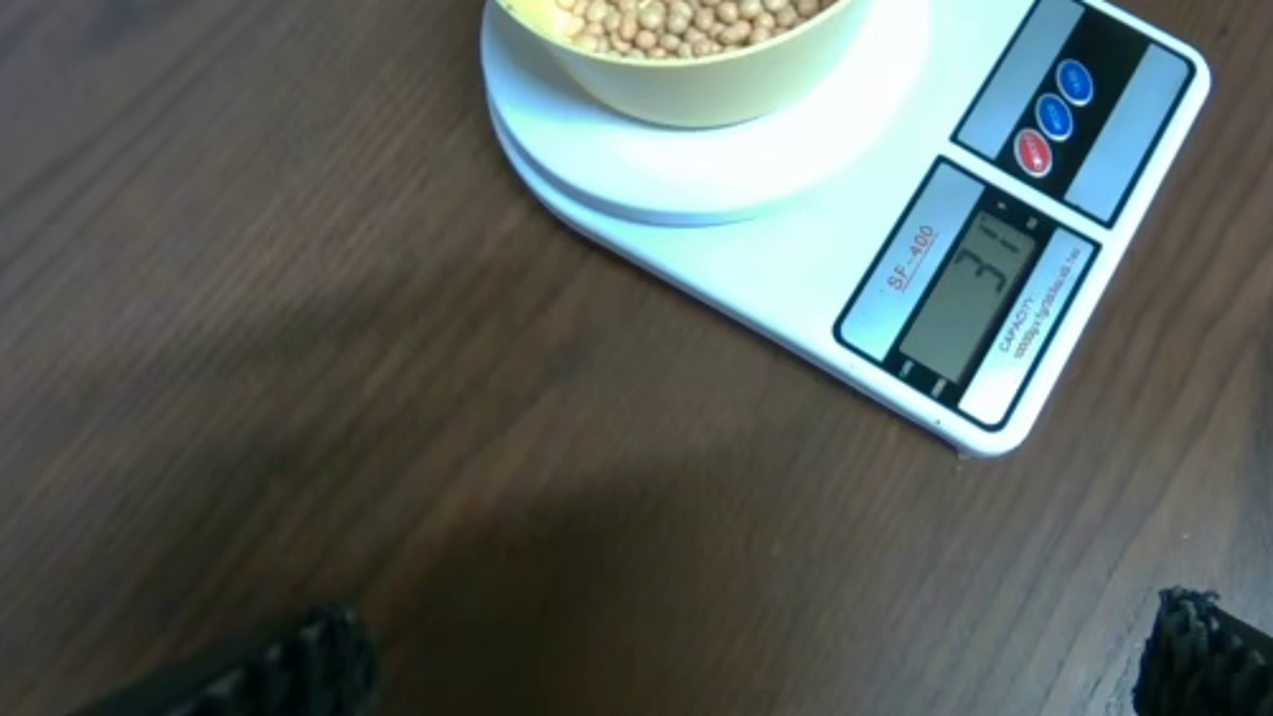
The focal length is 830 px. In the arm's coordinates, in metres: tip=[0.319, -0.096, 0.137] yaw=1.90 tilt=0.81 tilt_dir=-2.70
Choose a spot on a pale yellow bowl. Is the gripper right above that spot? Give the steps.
Pale yellow bowl: pixel (720, 90)
Going straight down, the gripper lands at: (813, 657)
Gap right in the image ≈ -0.020 m
Gap up in the image ≈ 0.138 m
Image right, in the arm's axes = (cos(yaw), sin(yaw)) = (cos(1.90), sin(1.90)) = (-0.323, 0.946)
Image up, in the arm's axes = (-sin(yaw), cos(yaw)) = (-0.946, -0.323)
Move = gap right × image right + gap up × image up = -0.020 × (-0.323, 0.946) + 0.138 × (-0.946, -0.323) = (-0.124, -0.063) m
Goal = tip + move = (0.319, -0.096) + (-0.124, -0.063) = (0.195, -0.159) m
Distance to move = √((-0.124)² + (-0.063)²) = 0.139 m
Lined up (within 0.02 m)? 0.139 ≥ 0.02, so no
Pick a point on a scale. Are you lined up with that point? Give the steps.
Scale: pixel (900, 219)
Going straight down, the gripper lands at: (813, 657)
Gap right in the image ≈ 0.028 m
Gap up in the image ≈ 0.123 m
Image right, in the arm's axes = (cos(yaw), sin(yaw)) = (cos(1.90), sin(1.90)) = (-0.323, 0.946)
Image up, in the arm's axes = (-sin(yaw), cos(yaw)) = (-0.946, -0.323)
Move = gap right × image right + gap up × image up = 0.028 × (-0.323, 0.946) + 0.123 × (-0.946, -0.323) = (-0.125, -0.013) m
Goal = tip + move = (0.319, -0.096) + (-0.125, -0.013) = (0.194, -0.109) m
Distance to move = √((-0.125)² + (-0.013)²) = 0.126 m
Lined up (within 0.02 m)? 0.126 ≥ 0.02, so no
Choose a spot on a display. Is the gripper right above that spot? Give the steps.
Display: pixel (979, 278)
Going straight down, the gripper lands at: (813, 657)
Gap right in the image ≈ 0.051 m
Gap up in the image ≈ 0.105 m
Image right, in the arm's axes = (cos(yaw), sin(yaw)) = (cos(1.90), sin(1.90)) = (-0.323, 0.946)
Image up, in the arm's axes = (-sin(yaw), cos(yaw)) = (-0.946, -0.323)
Move = gap right × image right + gap up × image up = 0.051 × (-0.323, 0.946) + 0.105 × (-0.946, -0.323) = (-0.116, 0.014) m
Goal = tip + move = (0.319, -0.096) + (-0.116, 0.014) = (0.203, -0.082) m
Distance to move = √((-0.116)² + 0.014²) = 0.117 m
Lined up (within 0.02 m)? 0.117 ≥ 0.02, so no
